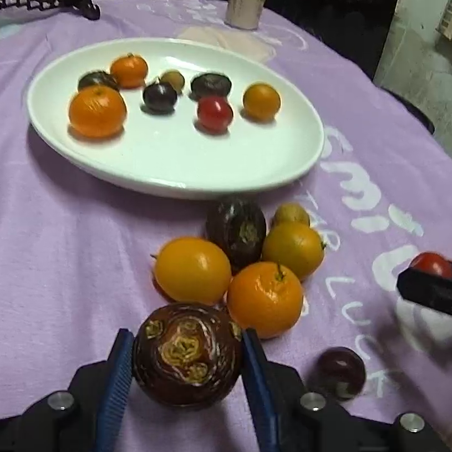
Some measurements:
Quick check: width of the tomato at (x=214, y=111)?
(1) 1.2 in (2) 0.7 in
(1) 1.2 in
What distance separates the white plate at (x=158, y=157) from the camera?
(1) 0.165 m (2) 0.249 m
(2) 0.249 m
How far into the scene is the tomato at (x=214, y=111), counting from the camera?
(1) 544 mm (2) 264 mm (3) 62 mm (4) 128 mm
(2) 264 mm
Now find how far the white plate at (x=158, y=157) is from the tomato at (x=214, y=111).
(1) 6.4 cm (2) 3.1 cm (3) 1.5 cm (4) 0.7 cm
(1) 6.4 cm
